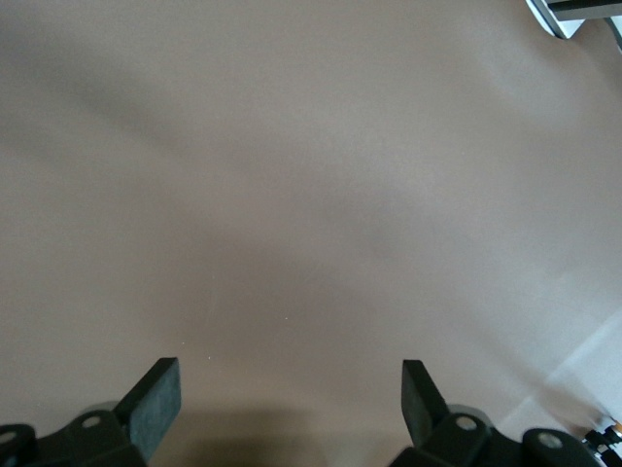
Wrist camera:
Guess how far the spot at x=240, y=194 is from the lens. Measure in cm. Answer in JSON. -> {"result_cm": 34.6}
What's the depth to the spot at x=381, y=194? Measure in cm. Answer in JSON. -> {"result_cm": 38.4}
The spot at x=501, y=225 — depth? Measure in cm. Answer in JSON. -> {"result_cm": 44.1}
What distance is the spot at x=535, y=362 from the camera at? Measure in cm. Answer in JSON. -> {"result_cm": 57.8}
Tell me how far into the scene the spot at x=346, y=157 sits, measured from the camera. Measure in cm. Answer in JSON. -> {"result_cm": 35.7}
How far is the spot at x=381, y=194 to the spot at x=535, y=362? Measure in cm. Answer in JSON. -> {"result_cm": 41.0}
Distance of the spot at x=346, y=157 relative to the spot at x=240, y=194? Measure in cm. Answer in JSON. -> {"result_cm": 10.5}
